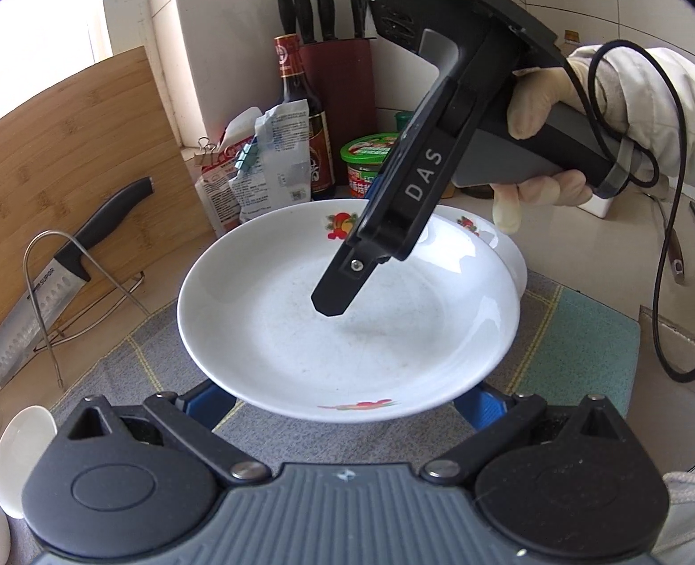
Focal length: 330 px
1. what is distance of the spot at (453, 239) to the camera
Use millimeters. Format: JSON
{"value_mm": 191}
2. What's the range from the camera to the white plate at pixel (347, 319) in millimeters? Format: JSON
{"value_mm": 168}
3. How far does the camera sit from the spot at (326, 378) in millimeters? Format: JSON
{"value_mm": 140}
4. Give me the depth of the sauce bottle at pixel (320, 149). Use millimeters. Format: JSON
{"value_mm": 423}
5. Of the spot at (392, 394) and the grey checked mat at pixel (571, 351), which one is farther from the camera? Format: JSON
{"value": "grey checked mat at pixel (571, 351)"}
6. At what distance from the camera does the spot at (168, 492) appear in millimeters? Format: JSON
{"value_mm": 47}
